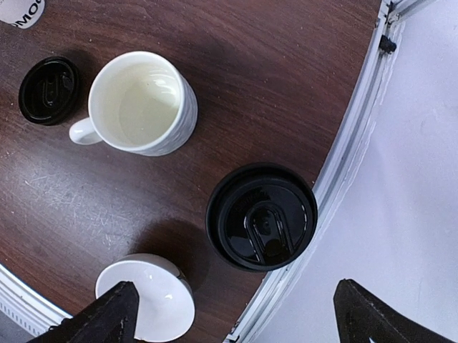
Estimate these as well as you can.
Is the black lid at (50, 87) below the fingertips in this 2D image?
No.

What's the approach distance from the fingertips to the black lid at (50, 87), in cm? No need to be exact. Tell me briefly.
Looks like 20 centimeters.

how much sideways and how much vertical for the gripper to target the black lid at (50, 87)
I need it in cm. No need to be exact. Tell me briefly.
24 centimeters left and 9 centimeters up to line up with the black lid at (50, 87).

